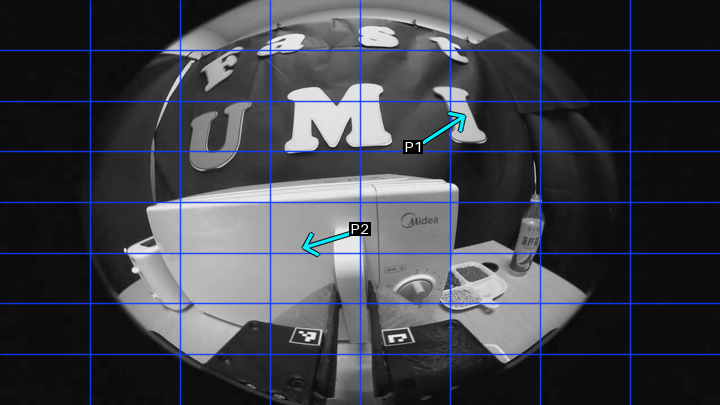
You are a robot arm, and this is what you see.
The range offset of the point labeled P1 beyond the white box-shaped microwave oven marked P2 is 36.0 centimetres.
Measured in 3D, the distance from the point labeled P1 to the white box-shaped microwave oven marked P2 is 67.4 centimetres.
